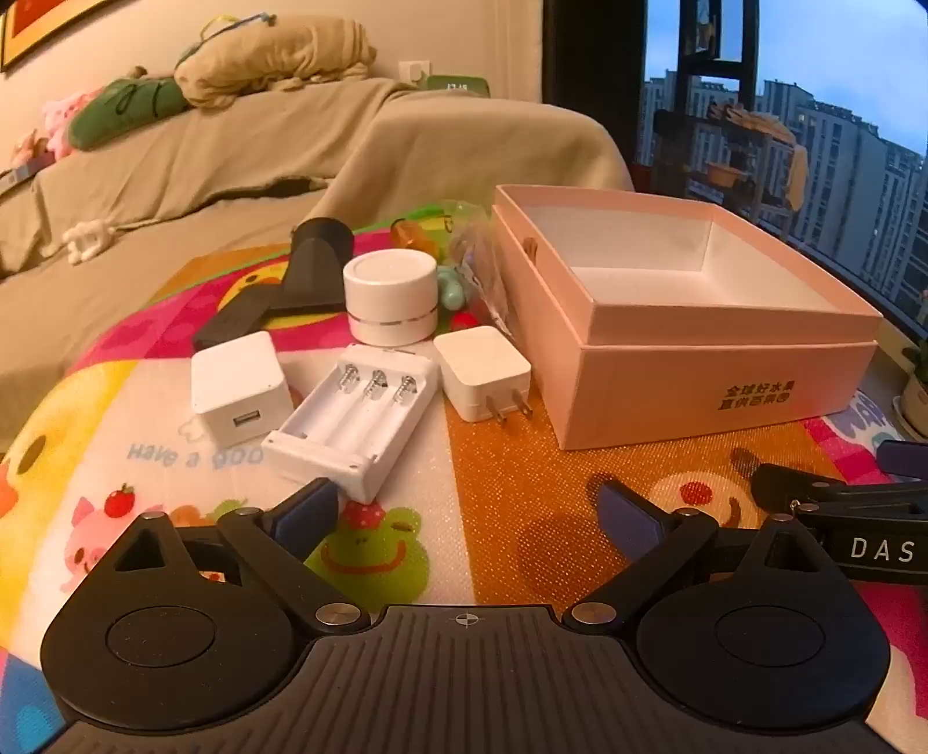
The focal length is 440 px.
[request] In standard image coordinates, where y grows downward, which of the white battery charger or the white round puck has the smaller y value?
A) the white round puck B) the white battery charger
[reply] A)
[request] To have a horizontal scan of the image reach the white USB cube at (240, 390) before the white round puck, should it begin at the left or right edge?
A) right B) left
[reply] B)
[request] After rotating the image a quarter turn to the right, would the white round puck sit below or above the white USB cube at (240, 390)?
A) above B) below
[reply] B)
